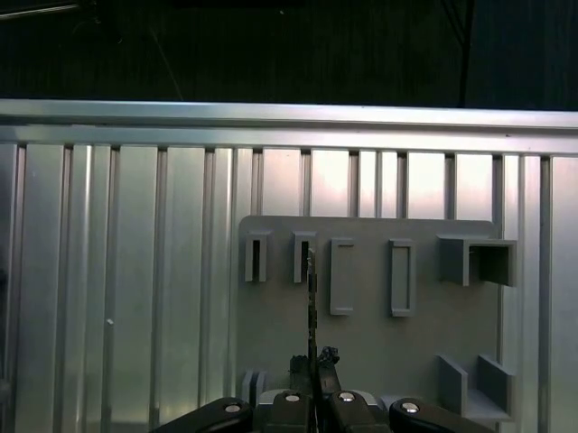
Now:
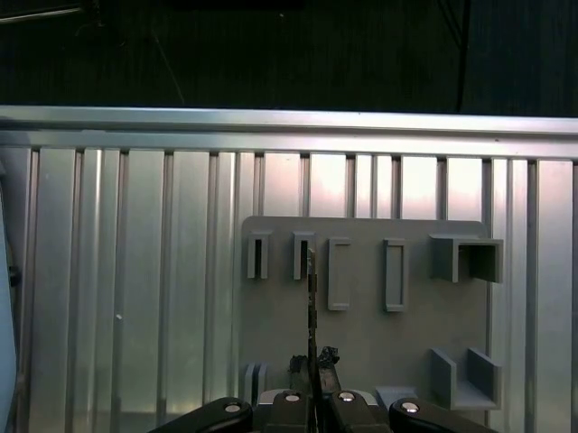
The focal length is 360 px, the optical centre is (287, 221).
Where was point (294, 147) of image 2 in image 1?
[295, 143]
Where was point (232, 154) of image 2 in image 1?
[229, 150]
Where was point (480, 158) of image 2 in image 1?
[490, 154]
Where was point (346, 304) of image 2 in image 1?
[349, 308]
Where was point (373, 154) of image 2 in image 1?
[378, 150]
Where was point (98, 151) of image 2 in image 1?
[88, 147]
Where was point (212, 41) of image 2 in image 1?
[211, 39]
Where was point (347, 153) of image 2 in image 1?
[350, 149]
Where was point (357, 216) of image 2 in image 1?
[360, 215]
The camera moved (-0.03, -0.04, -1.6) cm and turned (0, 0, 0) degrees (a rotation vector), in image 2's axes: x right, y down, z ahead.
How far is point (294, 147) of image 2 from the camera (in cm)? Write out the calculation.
Match in image 1: (295, 143)
Lens distortion: small
Corrected for the turn = (295, 143) rotated by (0, 0, 0) degrees = (295, 143)
Shift in y = 143 − 147 = -4 px, too small to triangulate
Estimated depth ≈ 31.1 cm
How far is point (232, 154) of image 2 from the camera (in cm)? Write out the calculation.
Match in image 1: (229, 150)
Lens distortion: small
Corrected for the turn = (229, 150) rotated by (0, 0, 0) degrees = (229, 150)
Shift in y = 150 − 154 = -4 px, too small to triangulate
Estimated depth ≈ 31.1 cm
